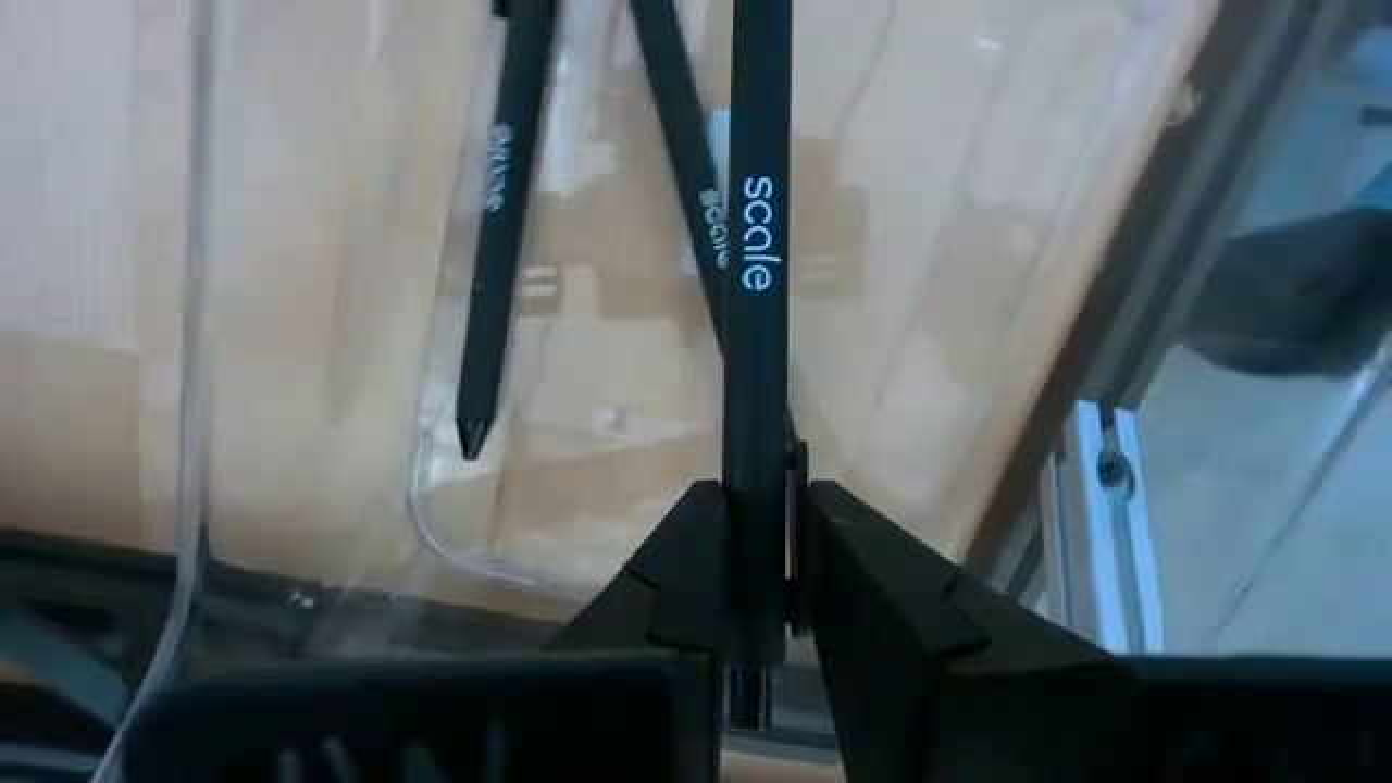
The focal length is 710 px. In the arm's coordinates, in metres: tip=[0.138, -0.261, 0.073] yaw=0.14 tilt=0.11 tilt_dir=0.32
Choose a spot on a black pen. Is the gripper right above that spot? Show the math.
Black pen: at (514, 131)
Spot straight below the gripper: (767, 521)
Error right in the image ≈ -0.044 m
Error up in the image ≈ 0.060 m
Image right, in the arm's axes = (cos(yaw), sin(yaw)) = (cos(0.14), sin(0.14)) = (0.990, 0.140)
Image up, in the arm's axes = (-sin(yaw), cos(yaw)) = (-0.140, 0.990)
Move = error right * image right + error up * image up = -0.044 * (0.990, 0.140) + 0.060 * (-0.140, 0.990) = (-0.052, 0.053) m
New position = tip + move = (0.138, -0.261) + (-0.052, 0.053) = (0.086, -0.208) m
Length of the move = sqrt((-0.052)^2 + 0.053^2) = 0.074 m
Lined up (within 0.02 m)? 0.074 >= 0.02, so no
